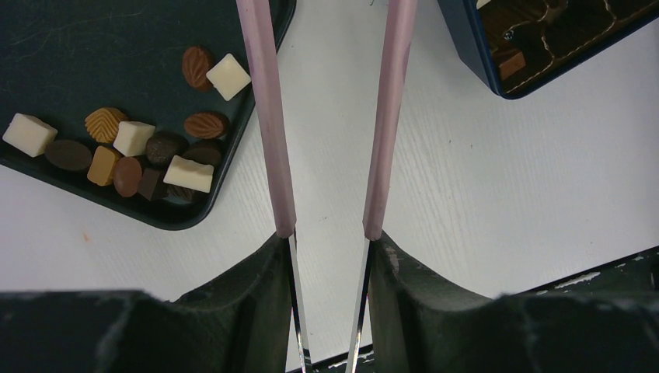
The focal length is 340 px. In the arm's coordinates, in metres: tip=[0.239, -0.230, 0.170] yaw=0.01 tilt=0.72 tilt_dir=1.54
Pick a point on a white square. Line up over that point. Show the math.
White square: pixel (227, 75)
Spot straight below the gripper: (325, 180)
Error right in the image ≈ -0.078 m
Error up in the image ≈ 0.088 m
Image right, in the arm's axes = (cos(yaw), sin(yaw)) = (cos(0.01), sin(0.01)) = (1.000, 0.010)
Image up, in the arm's axes = (-sin(yaw), cos(yaw)) = (-0.010, 1.000)
Move = error right × image right + error up × image up = -0.078 × (1.000, 0.010) + 0.088 × (-0.010, 1.000) = (-0.079, 0.087) m
New position = tip + move = (0.239, -0.230) + (-0.079, 0.087) = (0.160, -0.143) m
Length of the move = √((-0.079)² + 0.087²) = 0.118 m
Lined up to begin with (within 0.02 m)? 0.118 ≥ 0.02, so no
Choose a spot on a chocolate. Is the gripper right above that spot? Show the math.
Chocolate: pixel (168, 144)
Spot straight below the gripper: (325, 180)
Error right in the image ≈ -0.131 m
Error up in the image ≈ 0.033 m
Image right, in the arm's axes = (cos(yaw), sin(yaw)) = (cos(0.01), sin(0.01)) = (1.000, 0.010)
Image up, in the arm's axes = (-sin(yaw), cos(yaw)) = (-0.010, 1.000)
Move = error right × image right + error up × image up = -0.131 × (1.000, 0.010) + 0.033 × (-0.010, 1.000) = (-0.131, 0.032) m
New position = tip + move = (0.239, -0.230) + (-0.131, 0.032) = (0.108, -0.198) m
Length of the move = √((-0.131)² + 0.032²) = 0.135 m
Lined up (within 0.02 m)? 0.135 ≥ 0.02, so no
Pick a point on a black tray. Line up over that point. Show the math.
Black tray: pixel (92, 52)
Spot straight below the gripper: (325, 180)
Error right in the image ≈ -0.192 m
Error up in the image ≈ 0.109 m
Image right, in the arm's axes = (cos(yaw), sin(yaw)) = (cos(0.01), sin(0.01)) = (1.000, 0.010)
Image up, in the arm's axes = (-sin(yaw), cos(yaw)) = (-0.010, 1.000)
Move = error right × image right + error up × image up = -0.192 × (1.000, 0.010) + 0.109 × (-0.010, 1.000) = (-0.193, 0.107) m
New position = tip + move = (0.239, -0.230) + (-0.193, 0.107) = (0.046, -0.123) m
Length of the move = √((-0.193)² + 0.107²) = 0.221 m
Lined up to begin with (within 0.02 m)? 0.221 ≥ 0.02, so no
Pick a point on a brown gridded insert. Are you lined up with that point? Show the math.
Brown gridded insert: pixel (550, 27)
Spot straight below the gripper: (325, 180)
Error right in the image ≈ 0.160 m
Error up in the image ≈ 0.116 m
Image right, in the arm's axes = (cos(yaw), sin(yaw)) = (cos(0.01), sin(0.01)) = (1.000, 0.010)
Image up, in the arm's axes = (-sin(yaw), cos(yaw)) = (-0.010, 1.000)
Move = error right × image right + error up × image up = 0.160 × (1.000, 0.010) + 0.116 × (-0.010, 1.000) = (0.159, 0.118) m
New position = tip + move = (0.239, -0.230) + (0.159, 0.118) = (0.398, -0.112) m
Length of the move = √(0.159² + 0.118²) = 0.198 m
Lined up (within 0.02 m)? 0.198 ≥ 0.02, so no
